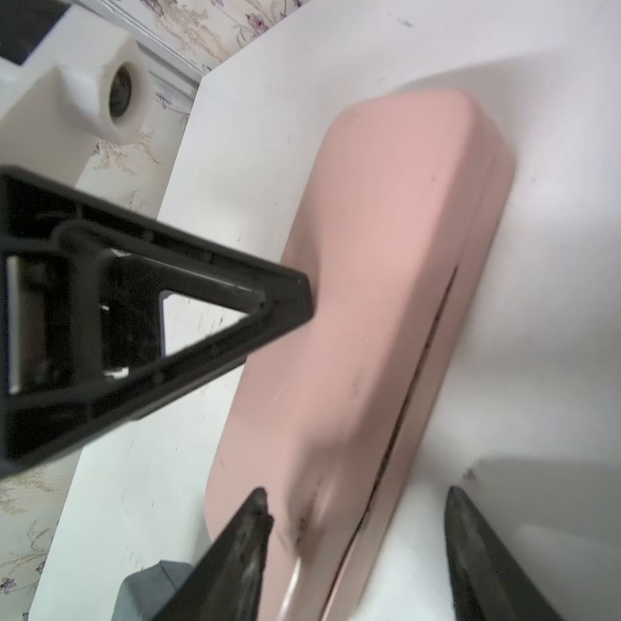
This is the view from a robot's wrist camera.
Please report the distance between the fingertips and the case. Measure in mm. Just the number. -> 61
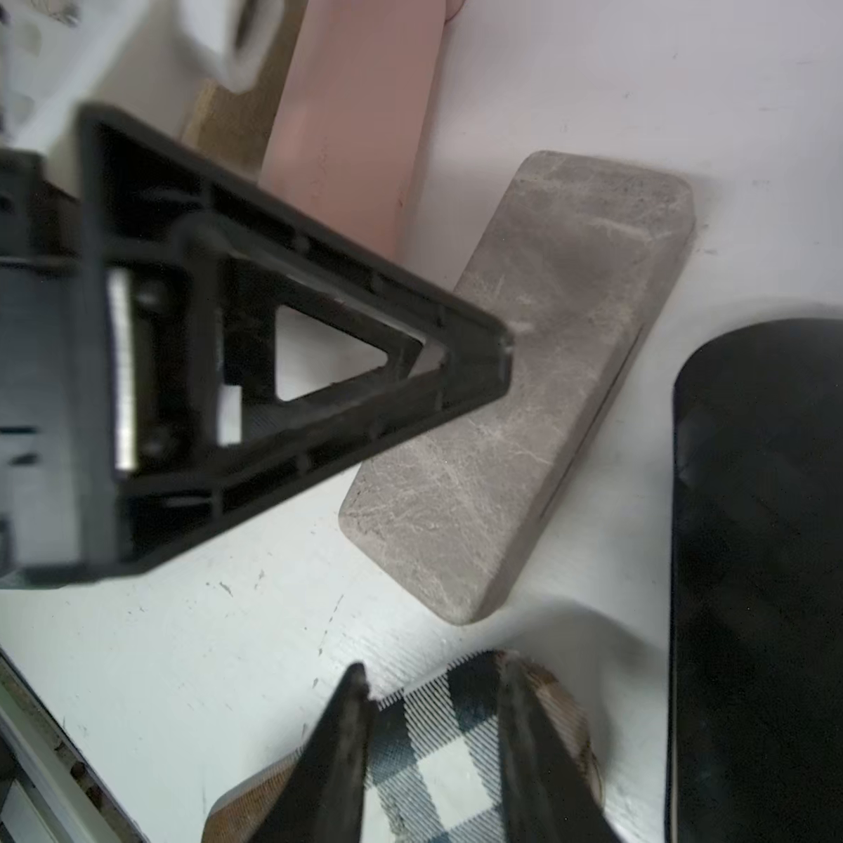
Please report the distance between the fingertips and the plaid case seen at column 445, row 736. Measure in mm. Just the number. -> 59
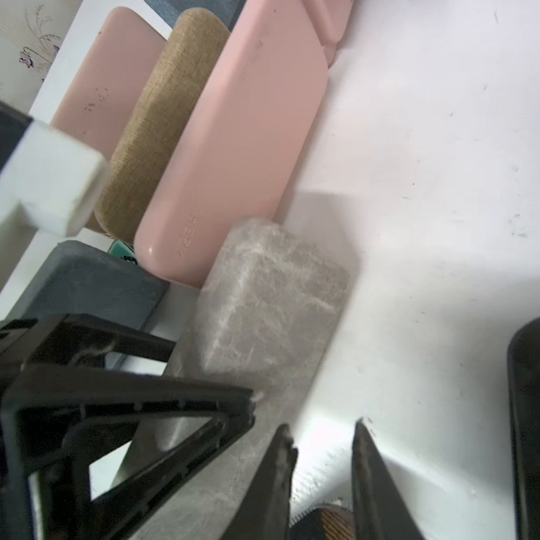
Please report the distance between the fingertips and the tan case seen at column 161, row 125. Measure in mm. Just the number. -> 198
